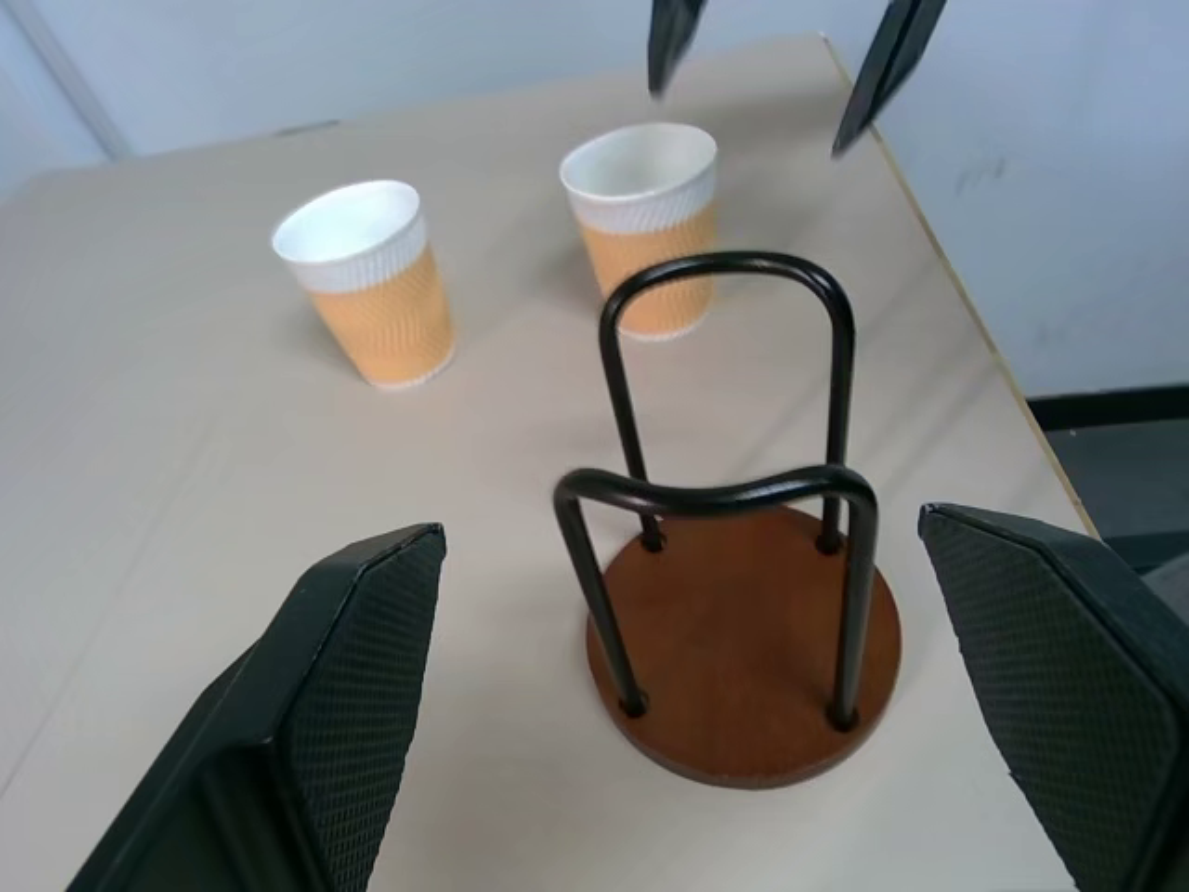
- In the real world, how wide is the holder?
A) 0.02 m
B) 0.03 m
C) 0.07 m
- C
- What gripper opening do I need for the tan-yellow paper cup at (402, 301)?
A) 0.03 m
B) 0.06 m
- B
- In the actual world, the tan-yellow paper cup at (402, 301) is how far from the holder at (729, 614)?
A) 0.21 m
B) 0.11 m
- A
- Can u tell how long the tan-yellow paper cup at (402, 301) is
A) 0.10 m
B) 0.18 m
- A
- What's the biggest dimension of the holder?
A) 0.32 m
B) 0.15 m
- B
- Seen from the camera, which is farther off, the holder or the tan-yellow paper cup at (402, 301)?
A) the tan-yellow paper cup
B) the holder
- A
